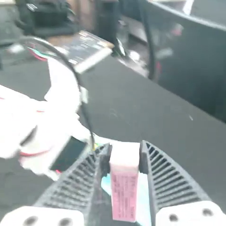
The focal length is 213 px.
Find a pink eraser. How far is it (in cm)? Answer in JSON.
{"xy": [124, 190], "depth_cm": 12.9}
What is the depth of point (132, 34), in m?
2.296
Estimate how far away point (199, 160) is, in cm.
40.4
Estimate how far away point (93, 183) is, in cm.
9.2
